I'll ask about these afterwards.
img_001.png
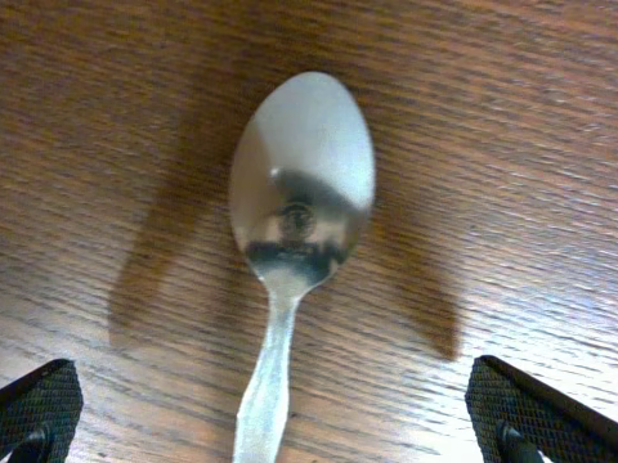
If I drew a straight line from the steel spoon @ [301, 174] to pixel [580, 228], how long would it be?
6.4 cm

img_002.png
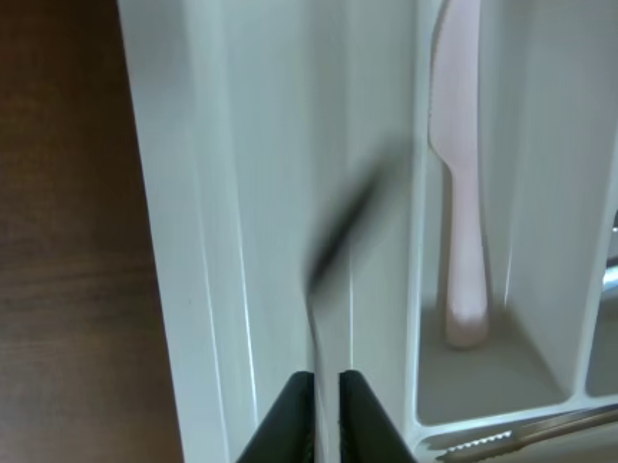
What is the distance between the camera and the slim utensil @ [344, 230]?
21.4 cm

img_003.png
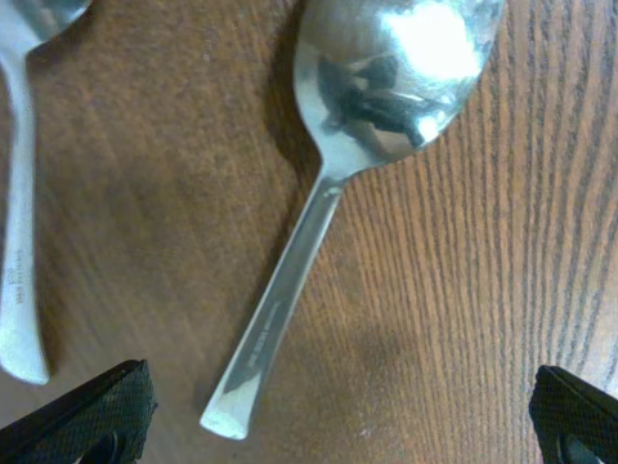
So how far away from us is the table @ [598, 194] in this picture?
11.0 cm

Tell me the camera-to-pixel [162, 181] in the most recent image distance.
12.7 cm

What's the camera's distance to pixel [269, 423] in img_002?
7.1 cm

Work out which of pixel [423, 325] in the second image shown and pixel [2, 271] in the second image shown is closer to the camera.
pixel [2, 271] in the second image shown

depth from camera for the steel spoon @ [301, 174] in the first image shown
7.8 cm

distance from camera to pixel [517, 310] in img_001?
10.2 cm

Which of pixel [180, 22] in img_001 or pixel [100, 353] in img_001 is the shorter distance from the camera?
pixel [180, 22] in img_001

